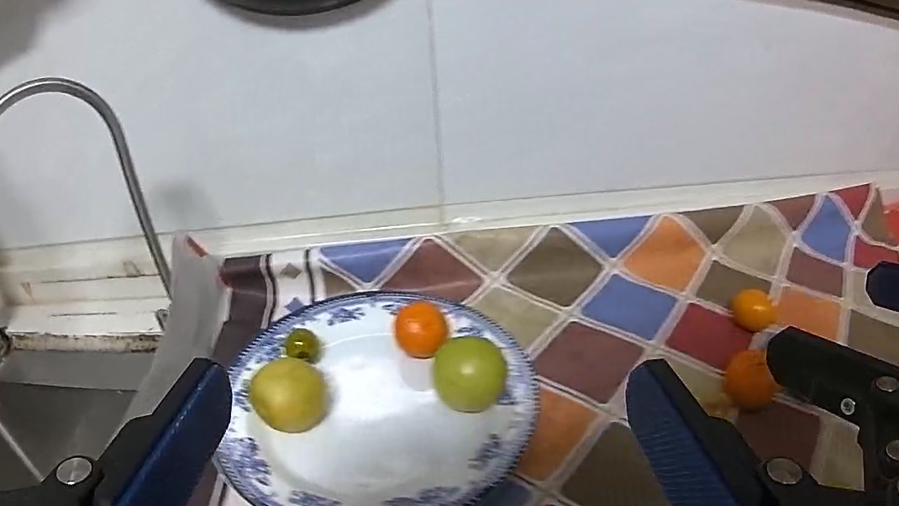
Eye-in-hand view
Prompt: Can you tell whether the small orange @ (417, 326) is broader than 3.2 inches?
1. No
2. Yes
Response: 1.

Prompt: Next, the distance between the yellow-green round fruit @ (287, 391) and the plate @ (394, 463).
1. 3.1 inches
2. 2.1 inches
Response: 1.

